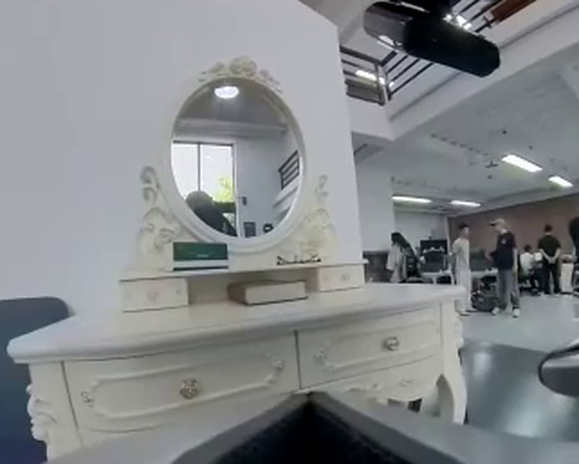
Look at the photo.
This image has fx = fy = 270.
Q: What depth does the camera see the surface at 109,203 at? Use a full sentence.
A: In camera coordinates, the surface at 109,203 has a depth of 671 mm.
Q: What depth does the camera see the surface at 53,224 at? Use a full sentence.
A: In camera coordinates, the surface at 53,224 has a depth of 606 mm.
Q: What depth does the camera see the surface at 237,358 at? Use a full sentence.
A: In camera coordinates, the surface at 237,358 has a depth of 405 mm.
Q: What depth does the camera see the surface at 206,118 at? Use a full sentence.
A: In camera coordinates, the surface at 206,118 has a depth of 823 mm.
Q: What depth does the camera see the surface at 204,390 at? Use a full sentence.
A: In camera coordinates, the surface at 204,390 has a depth of 372 mm.
Q: What depth does the camera see the surface at 85,208 at? Use a full sentence.
A: In camera coordinates, the surface at 85,208 has a depth of 646 mm.
